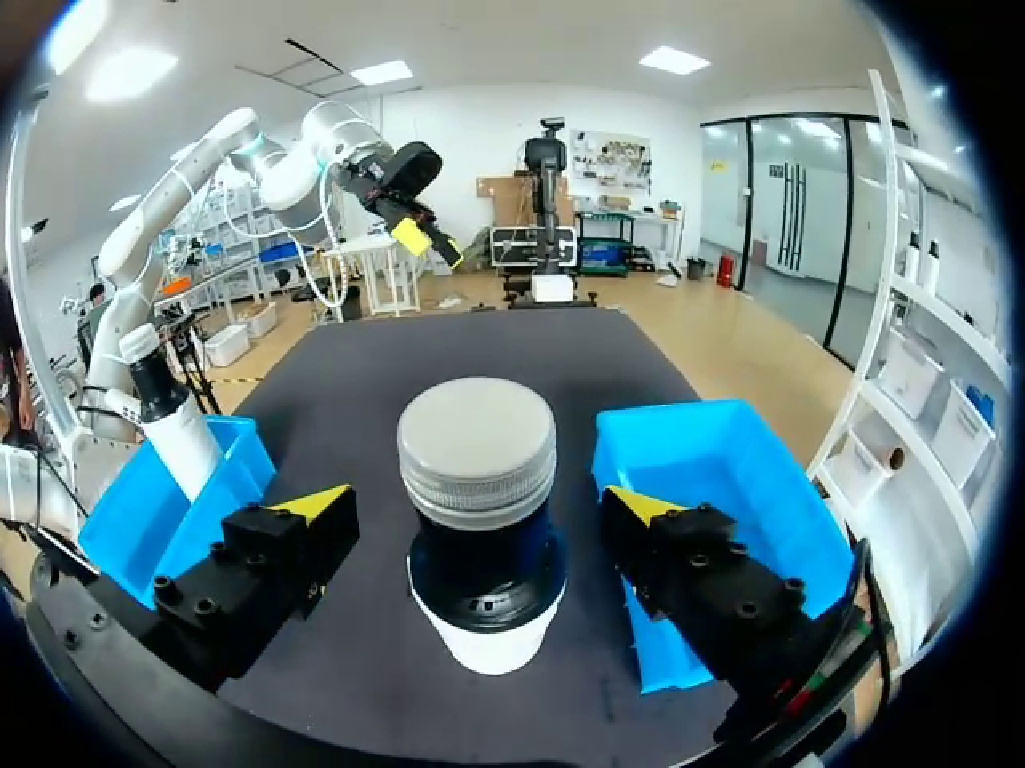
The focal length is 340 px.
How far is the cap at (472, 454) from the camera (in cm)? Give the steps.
Actual size ~ 3.4 cm
Edge pixels: (399, 454), (554, 454)
Apparent size = 554 - 399 = 155 px
Distance from the camera = focal length * actual size / apparent size = 340 * 3.4 / 155 = 7.5 cm
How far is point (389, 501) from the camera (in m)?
0.29
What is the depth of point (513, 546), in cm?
7.8
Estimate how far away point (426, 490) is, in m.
0.07
